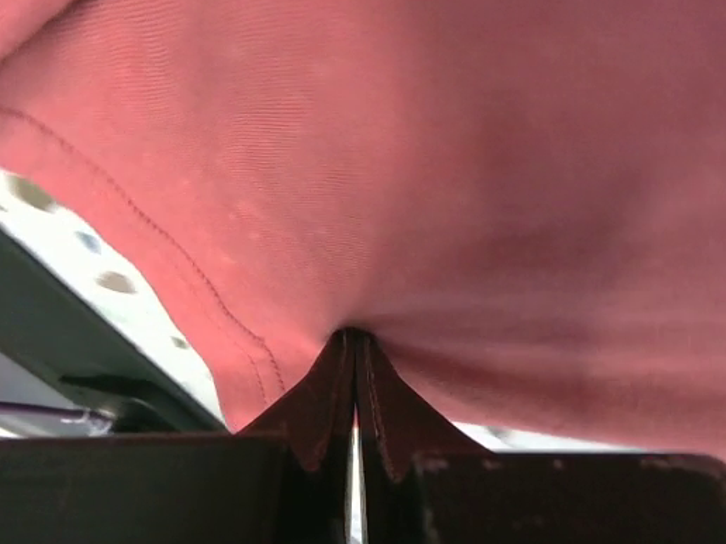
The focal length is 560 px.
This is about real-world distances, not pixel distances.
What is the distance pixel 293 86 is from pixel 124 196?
0.066 meters

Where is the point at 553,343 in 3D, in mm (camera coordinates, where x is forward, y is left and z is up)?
(122, -42, -16)

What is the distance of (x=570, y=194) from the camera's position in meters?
0.092

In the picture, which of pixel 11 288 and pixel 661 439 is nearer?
pixel 661 439

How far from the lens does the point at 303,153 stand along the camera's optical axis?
10.6 cm

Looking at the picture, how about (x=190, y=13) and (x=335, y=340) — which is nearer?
(x=190, y=13)

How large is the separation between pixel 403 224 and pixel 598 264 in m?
0.037

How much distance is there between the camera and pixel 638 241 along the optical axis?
95mm

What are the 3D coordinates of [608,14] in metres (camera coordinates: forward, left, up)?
(0.070, -0.031, 0.032)

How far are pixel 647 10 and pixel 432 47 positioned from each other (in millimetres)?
28

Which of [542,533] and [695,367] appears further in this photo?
[695,367]

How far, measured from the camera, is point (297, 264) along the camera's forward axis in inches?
5.20

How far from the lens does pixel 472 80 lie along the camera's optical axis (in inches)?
3.26

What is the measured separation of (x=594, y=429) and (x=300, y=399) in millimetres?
84

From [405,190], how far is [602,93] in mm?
37

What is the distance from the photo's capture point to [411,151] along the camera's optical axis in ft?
0.315

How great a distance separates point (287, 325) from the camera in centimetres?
15.3

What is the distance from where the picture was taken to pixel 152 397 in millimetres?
260

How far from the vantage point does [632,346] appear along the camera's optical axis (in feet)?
0.375

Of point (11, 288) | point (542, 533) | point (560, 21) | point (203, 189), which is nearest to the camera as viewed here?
point (542, 533)

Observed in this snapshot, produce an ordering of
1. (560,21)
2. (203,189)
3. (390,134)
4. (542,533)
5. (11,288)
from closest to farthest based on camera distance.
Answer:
(542,533)
(560,21)
(390,134)
(203,189)
(11,288)

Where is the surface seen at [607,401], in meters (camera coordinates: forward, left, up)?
(0.131, -0.058, -0.031)

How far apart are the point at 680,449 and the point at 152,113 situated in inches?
5.59
